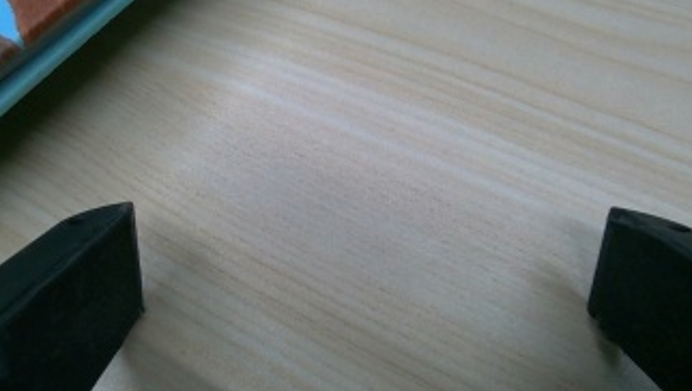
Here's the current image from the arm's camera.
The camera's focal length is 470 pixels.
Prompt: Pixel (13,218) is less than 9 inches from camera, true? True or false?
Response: true

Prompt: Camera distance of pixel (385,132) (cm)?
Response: Looks like 11.6 centimeters.

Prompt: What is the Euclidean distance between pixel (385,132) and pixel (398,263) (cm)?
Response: I'd say 3.3 centimeters.

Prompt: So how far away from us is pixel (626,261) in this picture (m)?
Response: It's 0.078 meters away.

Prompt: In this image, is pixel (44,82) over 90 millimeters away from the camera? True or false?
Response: true

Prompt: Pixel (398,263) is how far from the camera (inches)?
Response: Roughly 4.0 inches.

